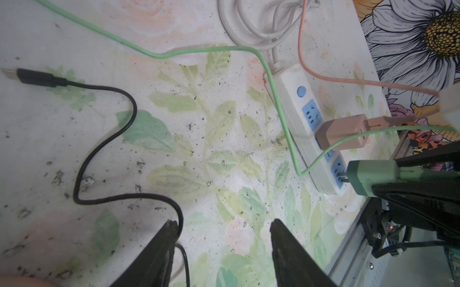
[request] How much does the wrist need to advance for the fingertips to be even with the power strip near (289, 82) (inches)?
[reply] 6.1 in forward.
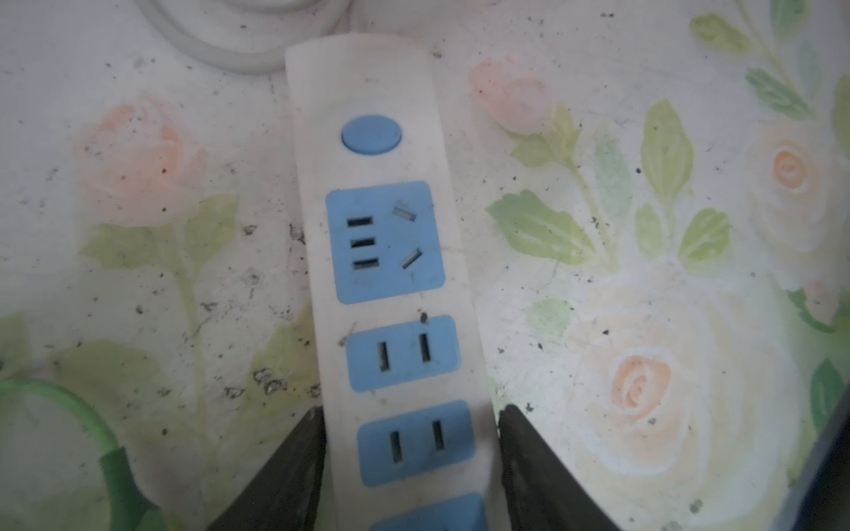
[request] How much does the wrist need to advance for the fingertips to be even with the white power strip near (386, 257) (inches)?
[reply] 0.7 in forward.
